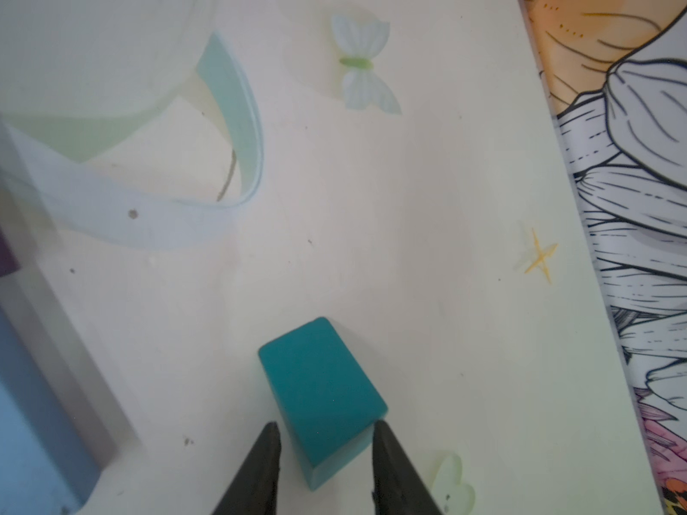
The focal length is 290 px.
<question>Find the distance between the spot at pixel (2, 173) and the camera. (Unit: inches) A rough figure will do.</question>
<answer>about 3in</answer>
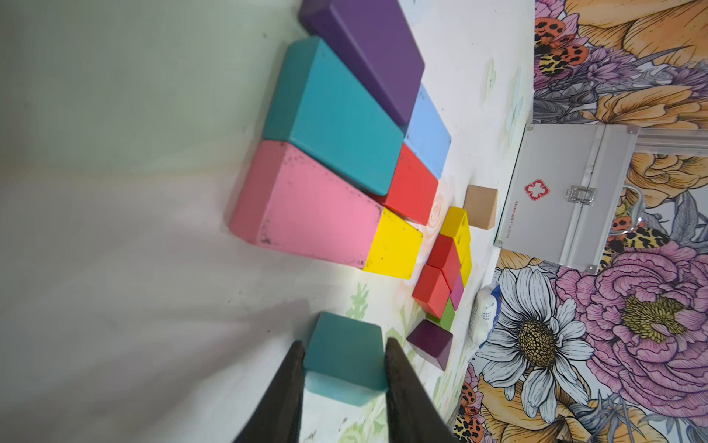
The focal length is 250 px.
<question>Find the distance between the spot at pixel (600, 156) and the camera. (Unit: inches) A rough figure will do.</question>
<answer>about 18in</answer>
